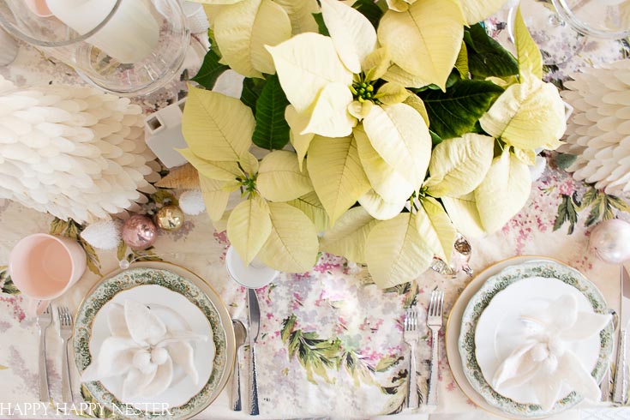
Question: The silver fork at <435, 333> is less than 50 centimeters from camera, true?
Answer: no

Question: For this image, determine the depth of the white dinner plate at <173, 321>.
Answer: ~103.4 centimeters

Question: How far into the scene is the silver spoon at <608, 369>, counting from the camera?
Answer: ~108.0 centimeters

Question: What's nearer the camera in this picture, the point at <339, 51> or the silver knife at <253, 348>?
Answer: the point at <339, 51>

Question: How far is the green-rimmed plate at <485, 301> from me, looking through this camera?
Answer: ~104.6 centimeters

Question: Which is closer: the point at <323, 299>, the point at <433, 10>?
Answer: the point at <433, 10>

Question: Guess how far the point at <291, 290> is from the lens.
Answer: ~106.0 centimeters

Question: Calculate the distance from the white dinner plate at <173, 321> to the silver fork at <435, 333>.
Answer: ~45.3 centimeters

